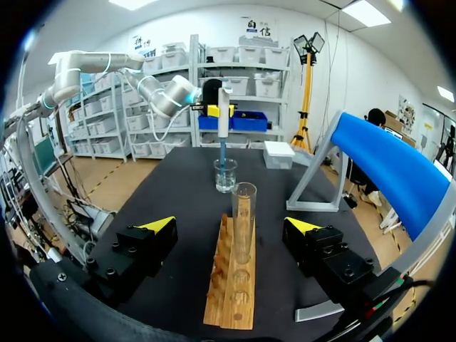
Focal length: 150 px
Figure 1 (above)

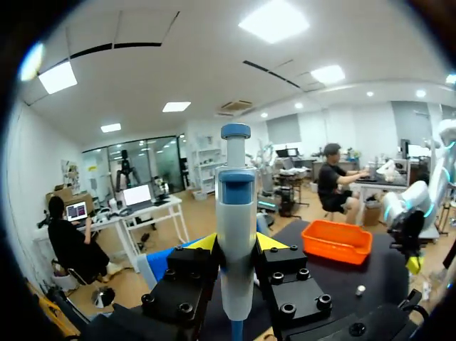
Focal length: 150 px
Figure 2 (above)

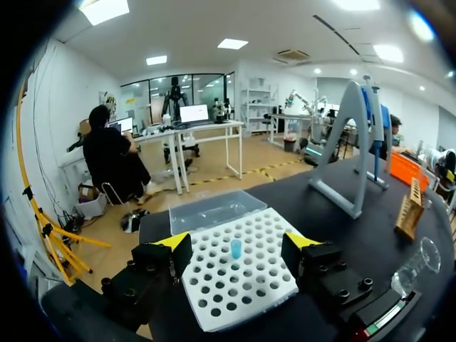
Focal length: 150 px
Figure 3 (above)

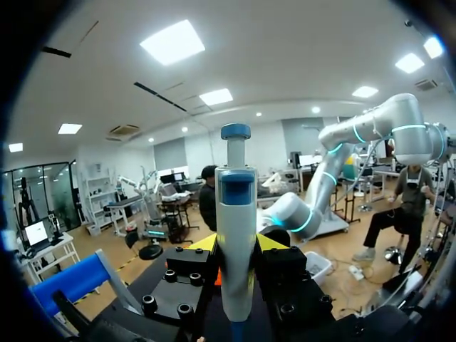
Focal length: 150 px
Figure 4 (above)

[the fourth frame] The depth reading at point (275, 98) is 324cm.
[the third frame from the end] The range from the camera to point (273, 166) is 318cm.
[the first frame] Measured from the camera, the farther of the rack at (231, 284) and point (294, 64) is point (294, 64).
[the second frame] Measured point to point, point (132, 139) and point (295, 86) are 552cm apart.
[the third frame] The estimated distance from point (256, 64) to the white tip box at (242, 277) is 538cm.
